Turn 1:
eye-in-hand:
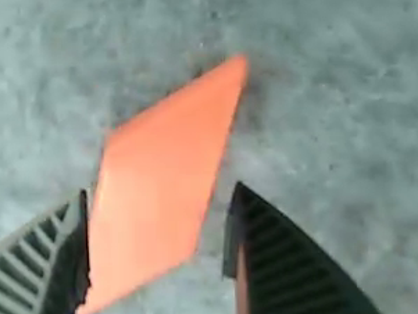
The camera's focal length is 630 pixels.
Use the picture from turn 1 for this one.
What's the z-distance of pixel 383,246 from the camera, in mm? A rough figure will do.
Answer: 151 mm
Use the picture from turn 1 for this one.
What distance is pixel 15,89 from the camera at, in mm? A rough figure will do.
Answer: 129 mm
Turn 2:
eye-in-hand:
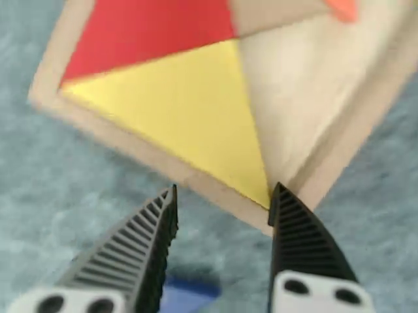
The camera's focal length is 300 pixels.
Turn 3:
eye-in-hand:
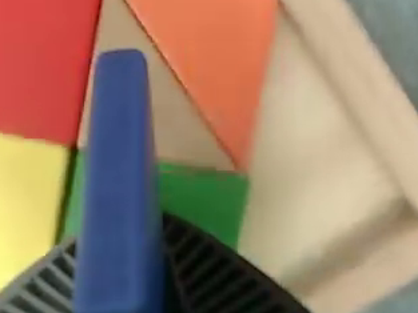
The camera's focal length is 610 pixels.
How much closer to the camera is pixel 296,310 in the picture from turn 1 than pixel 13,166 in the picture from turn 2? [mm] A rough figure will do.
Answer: 31 mm
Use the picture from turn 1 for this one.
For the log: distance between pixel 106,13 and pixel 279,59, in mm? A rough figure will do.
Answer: 37 mm
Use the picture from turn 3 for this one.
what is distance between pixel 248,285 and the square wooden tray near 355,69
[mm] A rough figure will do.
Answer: 46 mm
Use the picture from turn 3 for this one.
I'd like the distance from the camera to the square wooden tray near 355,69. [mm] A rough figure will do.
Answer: 115 mm
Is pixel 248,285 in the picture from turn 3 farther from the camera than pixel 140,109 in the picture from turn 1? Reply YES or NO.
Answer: NO
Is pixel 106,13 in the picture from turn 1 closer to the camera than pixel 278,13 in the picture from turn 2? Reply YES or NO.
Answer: NO
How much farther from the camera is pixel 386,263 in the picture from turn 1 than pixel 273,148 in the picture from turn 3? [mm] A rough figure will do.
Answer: 31 mm
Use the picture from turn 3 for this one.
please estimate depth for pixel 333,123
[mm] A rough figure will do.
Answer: 120 mm
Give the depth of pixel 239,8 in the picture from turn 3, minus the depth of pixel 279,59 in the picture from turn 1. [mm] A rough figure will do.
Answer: -21 mm
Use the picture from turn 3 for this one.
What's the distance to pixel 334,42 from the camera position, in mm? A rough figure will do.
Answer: 113 mm
